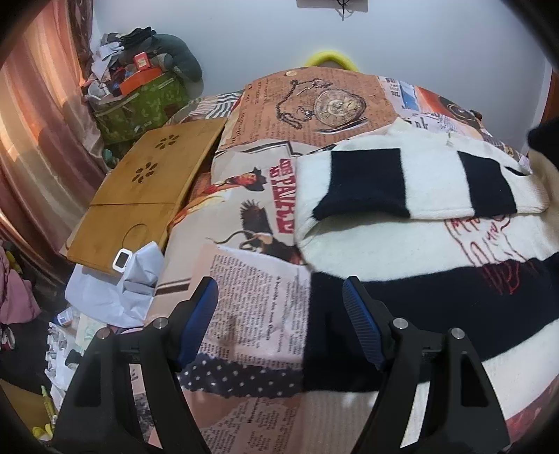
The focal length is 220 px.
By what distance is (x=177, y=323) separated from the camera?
0.072m

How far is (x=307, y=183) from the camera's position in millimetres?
259

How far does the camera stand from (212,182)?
0.362m

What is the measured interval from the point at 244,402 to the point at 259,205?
0.714 feet

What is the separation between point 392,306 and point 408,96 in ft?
2.067

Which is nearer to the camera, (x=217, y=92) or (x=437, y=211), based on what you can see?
(x=437, y=211)

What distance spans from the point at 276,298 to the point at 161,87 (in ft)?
4.571

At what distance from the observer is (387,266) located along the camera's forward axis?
17.5 cm

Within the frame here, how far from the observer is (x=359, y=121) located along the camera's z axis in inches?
16.21

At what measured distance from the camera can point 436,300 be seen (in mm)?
135

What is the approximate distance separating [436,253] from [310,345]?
0.482 ft

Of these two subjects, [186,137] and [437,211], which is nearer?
[437,211]

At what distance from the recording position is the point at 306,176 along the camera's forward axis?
0.271 metres

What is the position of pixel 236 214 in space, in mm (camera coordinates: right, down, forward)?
(-53, -13, 252)

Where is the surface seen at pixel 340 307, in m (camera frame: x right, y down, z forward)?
(0.048, 0.066, 0.161)

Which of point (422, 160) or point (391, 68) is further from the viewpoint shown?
point (391, 68)

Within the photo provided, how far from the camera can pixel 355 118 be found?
0.418 metres
